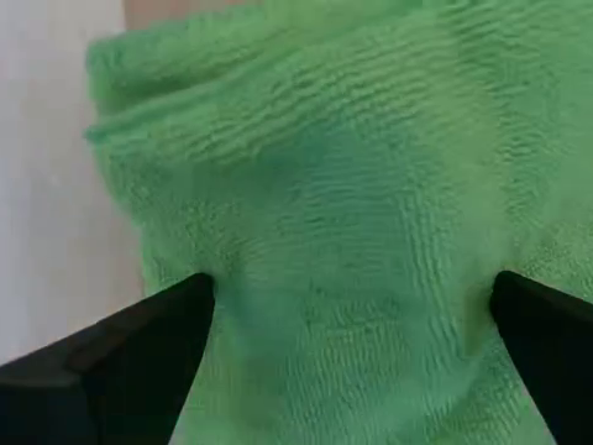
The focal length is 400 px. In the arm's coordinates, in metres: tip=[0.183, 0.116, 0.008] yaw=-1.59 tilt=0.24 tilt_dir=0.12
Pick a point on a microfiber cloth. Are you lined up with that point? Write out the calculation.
Microfiber cloth: at (360, 211)
Going straight down, the gripper lands at: (362, 289)
Offset right in the image ≈ -0.001 m
Offset up in the image ≈ 0.022 m
Image right, in the arm's axes = (cos(yaw), sin(yaw)) = (cos(-1.59), sin(-1.59)) = (-0.019, -1.000)
Image up, in the arm's axes = (-sin(yaw), cos(yaw)) = (1.000, -0.019)
Move = offset right · image right + offset up · image up = -0.001 · (-0.019, -1.000) + 0.022 · (1.000, -0.019) = (0.022, 0.001) m
Target = tip + move = (0.183, 0.116) + (0.022, 0.001) = (0.205, 0.117) m
Length of the move = √(0.022² + 0.001²) = 0.022 m
Lined up (within 0.02 m)? 0.022 ≥ 0.02, so no
